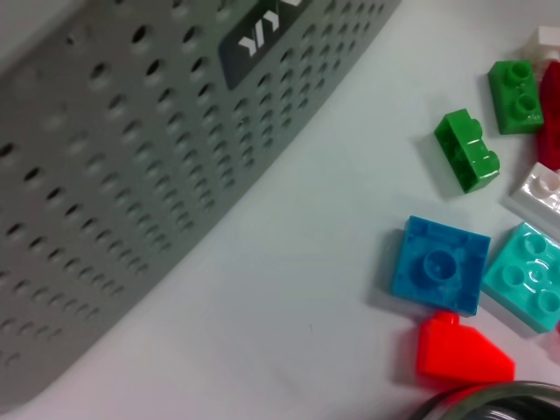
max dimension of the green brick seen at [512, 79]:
31mm.
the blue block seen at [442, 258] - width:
31mm.
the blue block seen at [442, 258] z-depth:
203mm.
